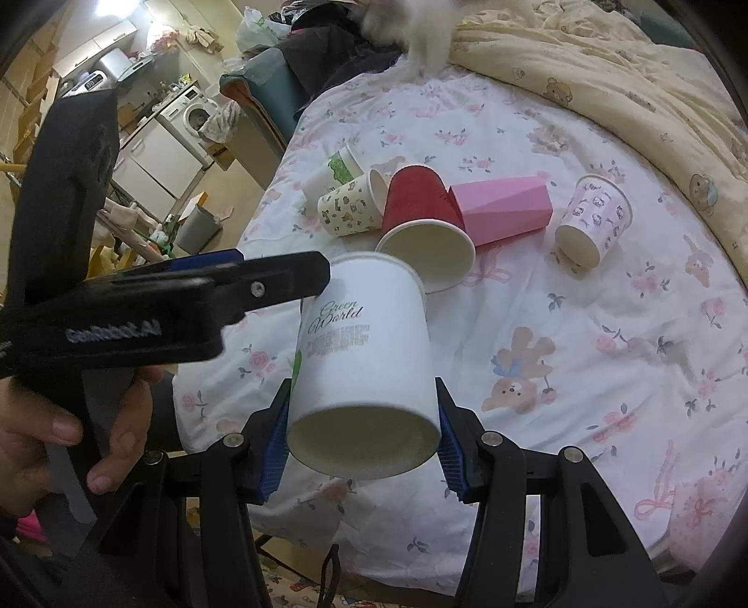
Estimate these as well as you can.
The white paper cup located at [364, 408] has a width of 1.9 in.
The white paper cup located at [364, 408] sits 3.2 in from the camera.
Of the small pink-print cup located at [598, 214] and the cartoon-print cup located at [351, 210], the lower depth value goes to the small pink-print cup.
Measured point to point, the small pink-print cup located at [598, 214] and the white paper cup located at [364, 408] are 9.8 in apart.
